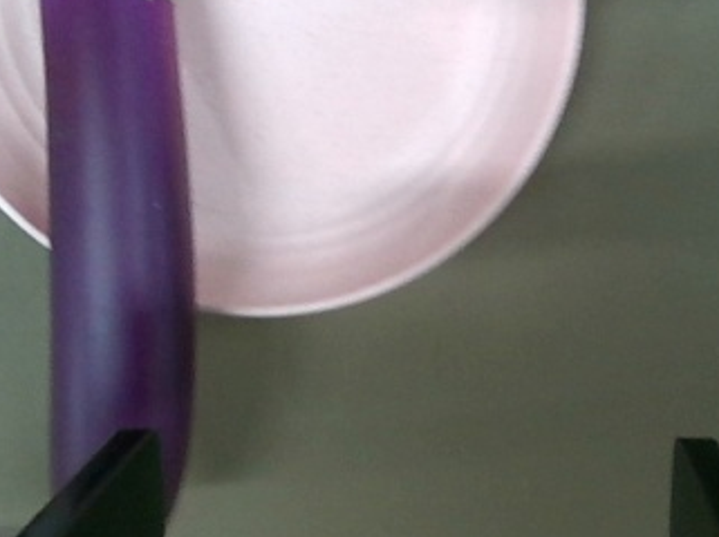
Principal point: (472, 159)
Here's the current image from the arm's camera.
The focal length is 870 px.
<question>In cm, how far is the purple eggplant from the fingertips along x, y and z, given camera axes x forward, y left, z up? Positive values mean it lies in that axis's positive direction from the fingertips.</question>
<answer>[6.9, 8.5, 4.8]</answer>
